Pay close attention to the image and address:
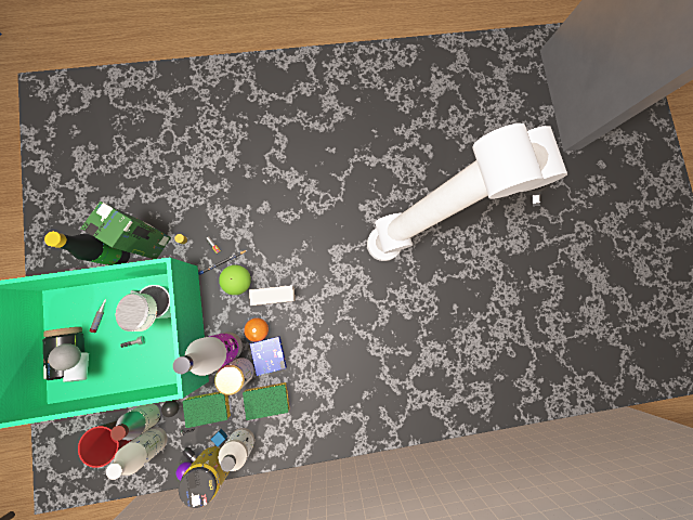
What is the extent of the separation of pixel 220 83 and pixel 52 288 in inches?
27.64

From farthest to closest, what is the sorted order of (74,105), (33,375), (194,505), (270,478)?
(270,478)
(74,105)
(33,375)
(194,505)

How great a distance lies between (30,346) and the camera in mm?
860

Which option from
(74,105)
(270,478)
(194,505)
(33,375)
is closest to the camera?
(194,505)

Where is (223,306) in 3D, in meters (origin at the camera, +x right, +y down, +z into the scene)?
(-0.324, 0.121, 0.943)

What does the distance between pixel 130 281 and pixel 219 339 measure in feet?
1.12

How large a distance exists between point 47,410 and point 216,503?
622 millimetres

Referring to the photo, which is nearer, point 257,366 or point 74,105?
point 257,366

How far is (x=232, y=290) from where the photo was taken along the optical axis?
89.0 centimetres

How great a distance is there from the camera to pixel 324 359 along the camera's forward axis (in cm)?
94.0

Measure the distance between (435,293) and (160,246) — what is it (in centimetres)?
74.1

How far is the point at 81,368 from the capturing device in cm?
81.6

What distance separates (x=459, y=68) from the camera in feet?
3.53

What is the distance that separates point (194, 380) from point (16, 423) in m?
0.34

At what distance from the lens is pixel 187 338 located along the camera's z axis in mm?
819

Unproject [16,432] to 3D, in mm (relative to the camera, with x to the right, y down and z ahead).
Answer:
(-1353, 709, 1469)

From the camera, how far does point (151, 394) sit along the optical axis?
31.24 inches

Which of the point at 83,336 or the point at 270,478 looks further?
the point at 270,478

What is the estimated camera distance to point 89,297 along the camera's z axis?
924 millimetres

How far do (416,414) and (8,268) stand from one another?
179.9cm

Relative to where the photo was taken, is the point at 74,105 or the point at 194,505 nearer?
the point at 194,505

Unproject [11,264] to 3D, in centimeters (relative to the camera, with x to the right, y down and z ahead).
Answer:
(-145.5, 2.1, 155.4)

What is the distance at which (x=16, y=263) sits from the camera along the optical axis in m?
1.56
